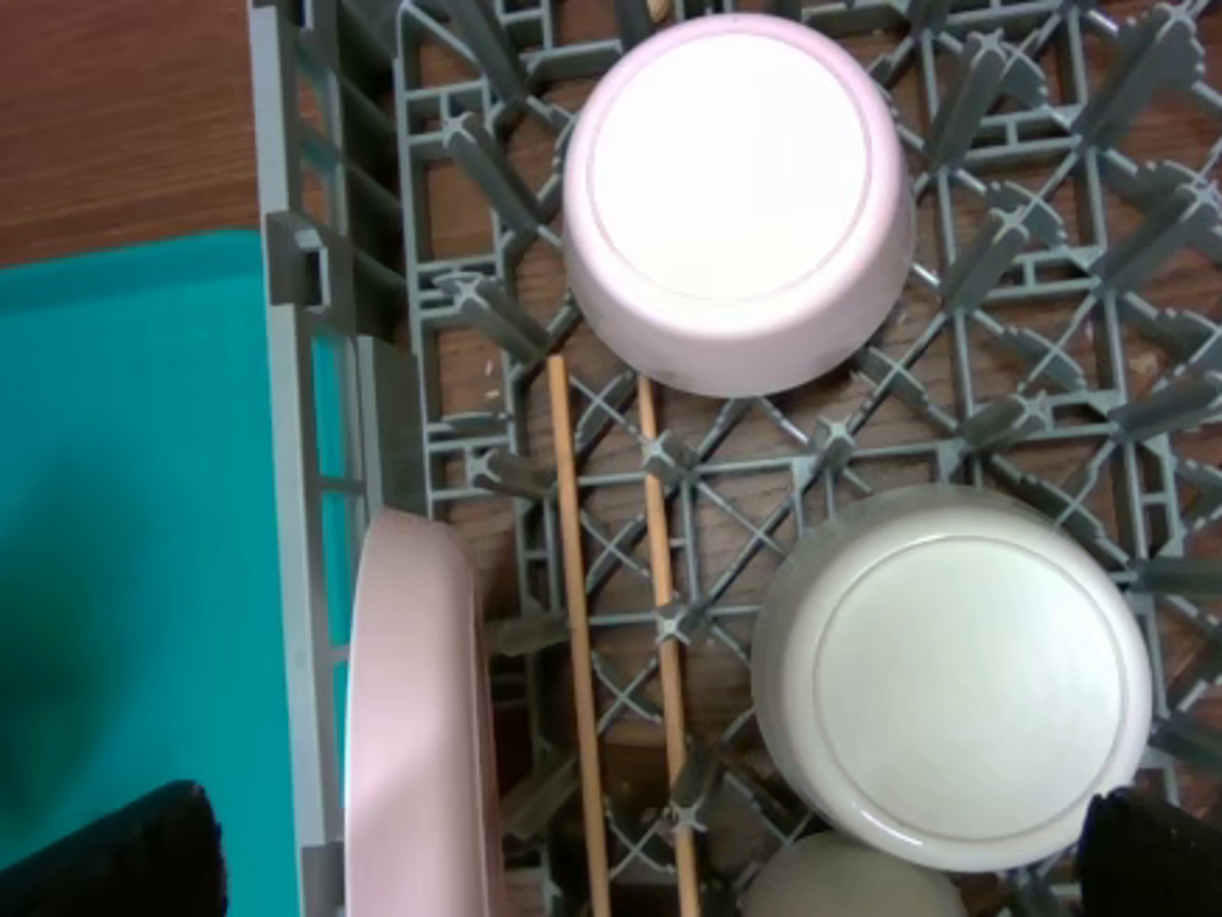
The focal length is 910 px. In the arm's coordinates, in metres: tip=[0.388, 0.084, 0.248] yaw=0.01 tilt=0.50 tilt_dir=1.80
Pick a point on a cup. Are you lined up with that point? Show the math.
Cup: pixel (948, 643)
Spot straight below the gripper: (732, 636)
Gap right in the picture ≈ 0.060 m
Gap up in the picture ≈ 0.005 m
Picture right, in the arm's axes = (cos(yaw), sin(yaw)) = (cos(0.01), sin(0.01)) = (1.000, 0.010)
Picture up, in the arm's axes = (-sin(yaw), cos(yaw)) = (-0.010, 1.000)
Move = gap right × picture right + gap up × picture up = 0.060 × (1.000, 0.010) + 0.005 × (-0.010, 1.000) = (0.060, 0.006) m
New position = tip + move = (0.388, 0.084) + (0.060, 0.006) = (0.448, 0.090) m
Length of the move = √(0.060² + 0.006²) = 0.060 m
Lined up (within 0.02 m)? 0.060 ≥ 0.02, so no
